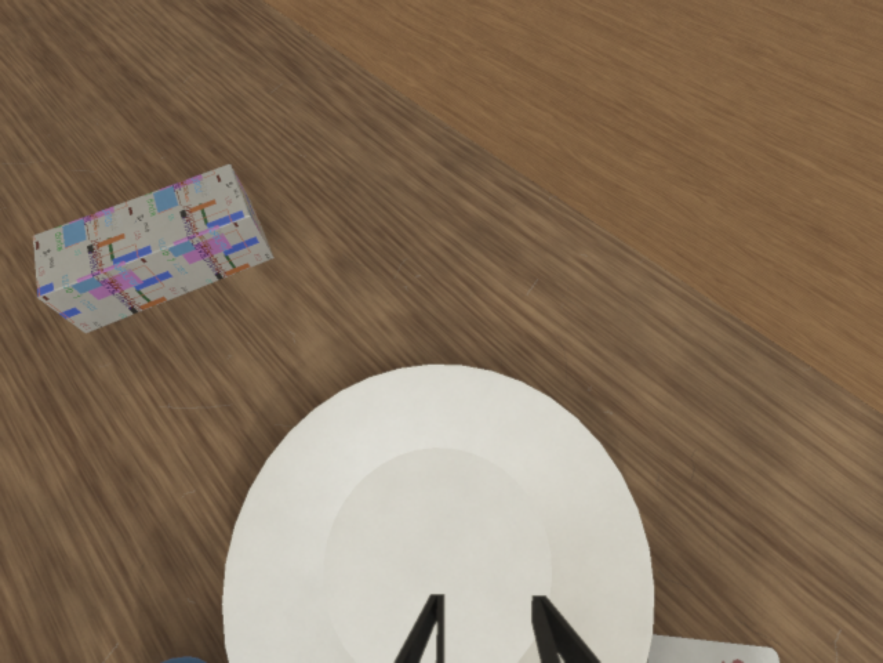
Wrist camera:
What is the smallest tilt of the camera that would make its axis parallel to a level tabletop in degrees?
60 deg
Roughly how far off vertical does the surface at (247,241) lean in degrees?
0 deg
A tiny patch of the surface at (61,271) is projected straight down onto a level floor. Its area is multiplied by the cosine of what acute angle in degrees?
0 deg
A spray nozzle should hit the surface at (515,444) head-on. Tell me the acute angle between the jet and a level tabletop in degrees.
68 deg
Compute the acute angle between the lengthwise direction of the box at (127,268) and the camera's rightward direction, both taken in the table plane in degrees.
25 deg
